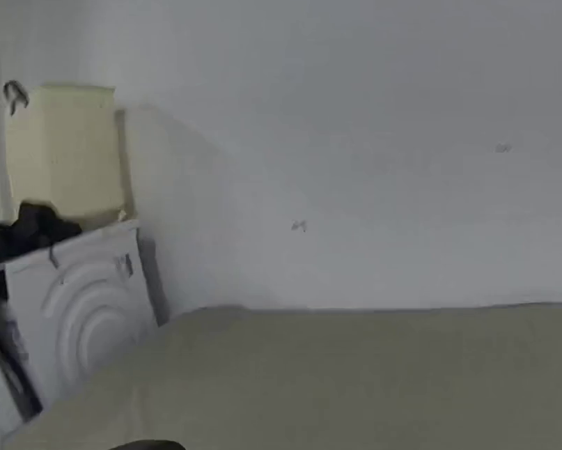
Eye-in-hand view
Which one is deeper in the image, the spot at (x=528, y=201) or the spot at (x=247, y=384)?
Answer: spot at (x=528, y=201)
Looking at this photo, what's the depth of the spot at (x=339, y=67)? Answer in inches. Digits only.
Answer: 45.3
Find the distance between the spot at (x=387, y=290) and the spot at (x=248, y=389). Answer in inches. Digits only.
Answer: 22.7
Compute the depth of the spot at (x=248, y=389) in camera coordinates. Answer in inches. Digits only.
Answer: 31.5
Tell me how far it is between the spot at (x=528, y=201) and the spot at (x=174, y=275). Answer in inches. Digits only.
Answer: 50.5
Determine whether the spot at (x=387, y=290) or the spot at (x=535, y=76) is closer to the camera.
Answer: spot at (x=535, y=76)
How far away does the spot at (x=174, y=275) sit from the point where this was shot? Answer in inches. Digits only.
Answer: 60.6
